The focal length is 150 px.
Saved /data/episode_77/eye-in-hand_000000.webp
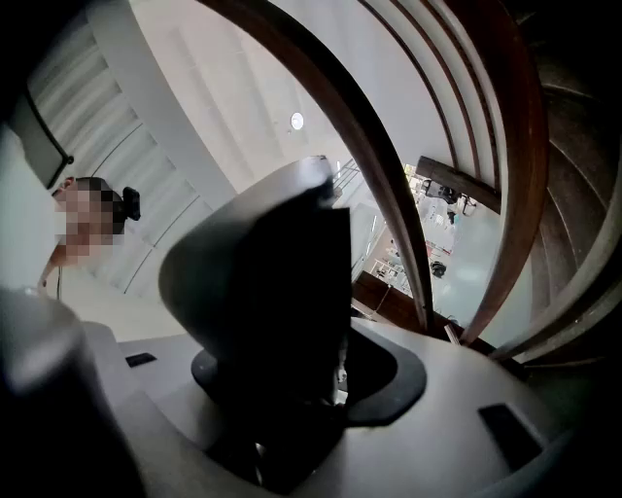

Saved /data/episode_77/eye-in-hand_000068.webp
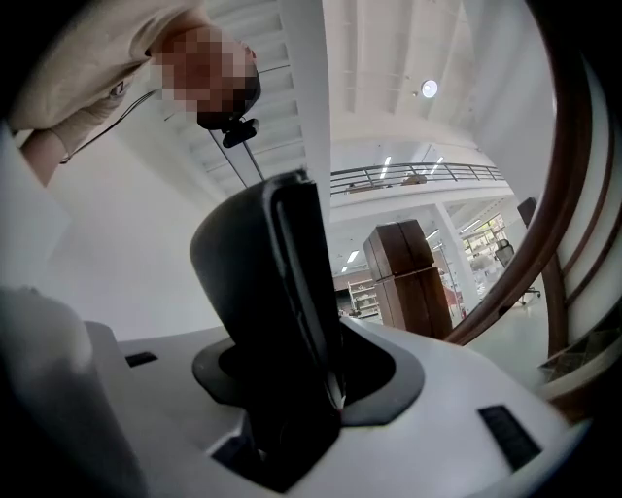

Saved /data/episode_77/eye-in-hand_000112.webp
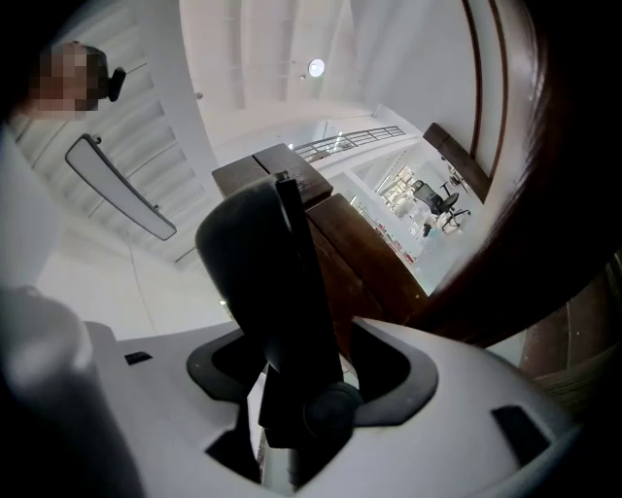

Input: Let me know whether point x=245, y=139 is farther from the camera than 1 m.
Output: yes
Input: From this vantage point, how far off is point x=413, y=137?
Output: 3.89 m
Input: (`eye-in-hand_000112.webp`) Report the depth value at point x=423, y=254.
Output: 2.54 m
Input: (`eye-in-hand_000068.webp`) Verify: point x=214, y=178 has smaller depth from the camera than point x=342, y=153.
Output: yes
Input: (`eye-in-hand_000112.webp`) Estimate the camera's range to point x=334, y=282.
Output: 0.17 m
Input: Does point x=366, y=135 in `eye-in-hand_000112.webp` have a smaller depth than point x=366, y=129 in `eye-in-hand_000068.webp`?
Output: no
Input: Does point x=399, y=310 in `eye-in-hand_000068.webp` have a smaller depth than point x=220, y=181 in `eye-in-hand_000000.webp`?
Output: yes
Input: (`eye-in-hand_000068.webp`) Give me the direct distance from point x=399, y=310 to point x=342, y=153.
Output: 4.36 m
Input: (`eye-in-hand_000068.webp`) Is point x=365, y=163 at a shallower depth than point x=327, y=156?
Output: no
